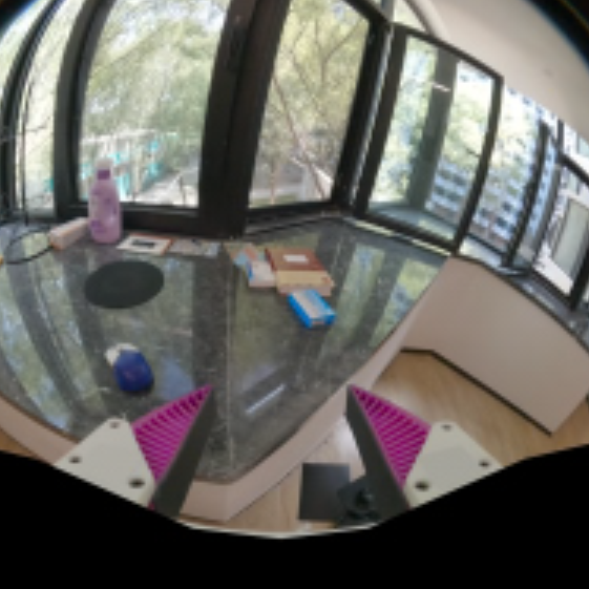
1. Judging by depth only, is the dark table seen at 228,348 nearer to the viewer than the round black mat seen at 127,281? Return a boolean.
True
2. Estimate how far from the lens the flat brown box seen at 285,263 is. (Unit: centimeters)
78.2 cm.
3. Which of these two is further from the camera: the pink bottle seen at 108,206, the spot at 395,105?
The spot at 395,105.
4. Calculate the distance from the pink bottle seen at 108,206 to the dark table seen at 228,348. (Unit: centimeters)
59.6 cm.
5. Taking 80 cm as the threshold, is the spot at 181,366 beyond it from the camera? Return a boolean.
False
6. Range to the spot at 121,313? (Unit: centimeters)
51.1 cm.
